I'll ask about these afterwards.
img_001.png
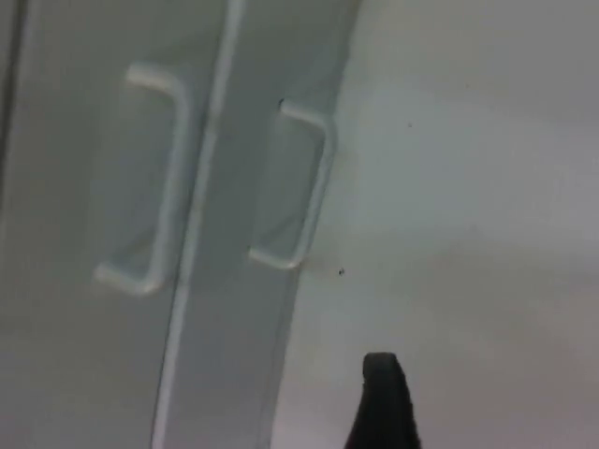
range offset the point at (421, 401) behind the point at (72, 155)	3.8 inches.
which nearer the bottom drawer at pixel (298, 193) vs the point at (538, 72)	The point at (538, 72).
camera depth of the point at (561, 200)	9.3 inches.
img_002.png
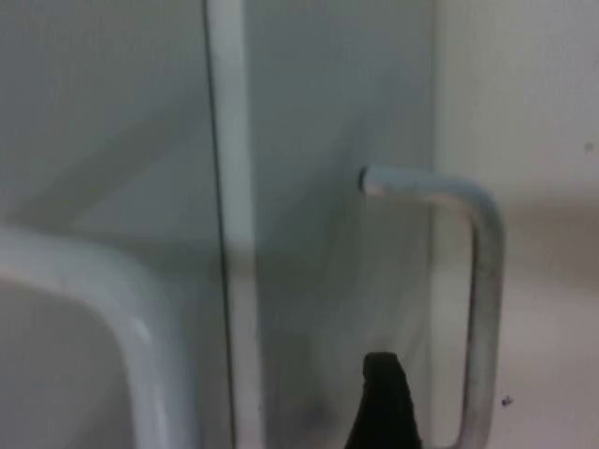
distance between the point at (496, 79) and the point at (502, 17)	0.7 inches.
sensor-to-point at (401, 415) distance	3.6 inches.
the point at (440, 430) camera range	7.6 inches.
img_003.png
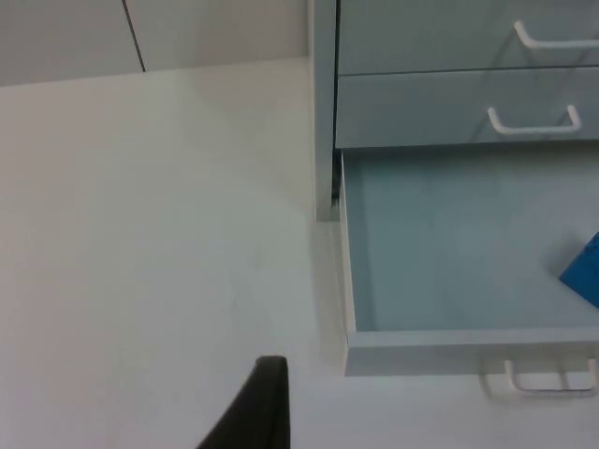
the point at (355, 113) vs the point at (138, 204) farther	The point at (138, 204).
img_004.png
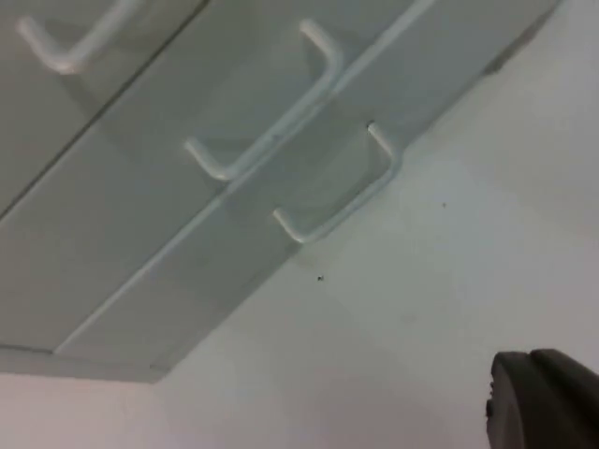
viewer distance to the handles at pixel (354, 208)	12.6 inches.
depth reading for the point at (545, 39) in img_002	6.1 inches.
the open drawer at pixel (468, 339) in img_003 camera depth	16.3 inches.
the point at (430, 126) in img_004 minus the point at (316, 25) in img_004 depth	4.4 inches.
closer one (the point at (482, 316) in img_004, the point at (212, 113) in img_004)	The point at (212, 113) in img_004.
